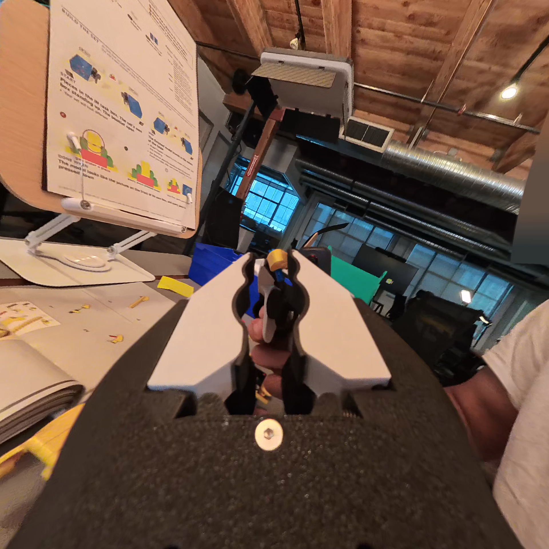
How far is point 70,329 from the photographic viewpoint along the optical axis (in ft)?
0.872

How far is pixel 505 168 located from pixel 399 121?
1638 mm

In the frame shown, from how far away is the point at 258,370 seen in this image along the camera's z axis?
1.109 feet

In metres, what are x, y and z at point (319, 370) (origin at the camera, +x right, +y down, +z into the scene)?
(0.013, 0.028, 0.068)

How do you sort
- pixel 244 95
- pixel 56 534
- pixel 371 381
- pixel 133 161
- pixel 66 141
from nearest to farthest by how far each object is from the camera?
pixel 56 534, pixel 371 381, pixel 66 141, pixel 133 161, pixel 244 95

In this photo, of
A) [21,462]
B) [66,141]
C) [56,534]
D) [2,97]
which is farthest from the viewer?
[66,141]

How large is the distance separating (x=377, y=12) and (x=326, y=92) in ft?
9.611

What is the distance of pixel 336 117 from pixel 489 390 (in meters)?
0.844

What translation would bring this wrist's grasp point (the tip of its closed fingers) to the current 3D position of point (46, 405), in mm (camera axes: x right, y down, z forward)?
(-169, 112, 18)

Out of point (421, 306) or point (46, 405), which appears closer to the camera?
point (46, 405)

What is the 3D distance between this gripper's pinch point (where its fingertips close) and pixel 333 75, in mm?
678

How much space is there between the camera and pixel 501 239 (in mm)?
4528

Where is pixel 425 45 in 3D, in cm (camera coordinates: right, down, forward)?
(163.9, -248.2, 249.7)

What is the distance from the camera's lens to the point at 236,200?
175.3 cm

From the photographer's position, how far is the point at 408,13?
7.501 feet

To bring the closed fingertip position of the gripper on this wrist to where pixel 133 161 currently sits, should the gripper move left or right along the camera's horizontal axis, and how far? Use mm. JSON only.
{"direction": "left", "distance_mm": 238}

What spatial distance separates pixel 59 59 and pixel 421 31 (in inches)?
139.99

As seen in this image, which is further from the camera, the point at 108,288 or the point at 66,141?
the point at 108,288

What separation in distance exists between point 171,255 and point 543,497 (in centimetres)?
86.4

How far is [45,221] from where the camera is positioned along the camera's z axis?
201.7 cm

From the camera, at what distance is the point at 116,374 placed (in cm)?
6.6

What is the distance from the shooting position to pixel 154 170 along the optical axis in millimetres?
430

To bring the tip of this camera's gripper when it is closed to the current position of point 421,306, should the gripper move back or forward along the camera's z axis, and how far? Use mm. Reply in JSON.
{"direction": "forward", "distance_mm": 1219}

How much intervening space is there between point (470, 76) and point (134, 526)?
404.6 centimetres

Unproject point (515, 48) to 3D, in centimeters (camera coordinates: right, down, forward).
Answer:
(225.0, -211.1, 214.9)

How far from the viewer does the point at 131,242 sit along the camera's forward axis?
1.650 feet

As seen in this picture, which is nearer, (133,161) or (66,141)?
(66,141)
